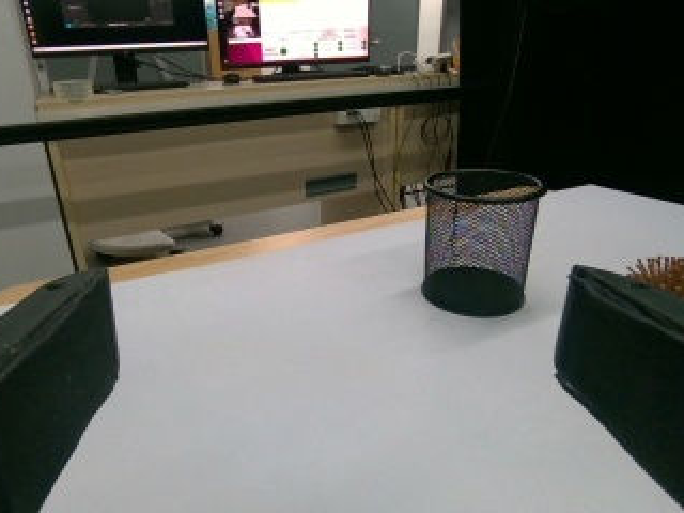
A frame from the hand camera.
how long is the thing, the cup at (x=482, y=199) 0.123 meters
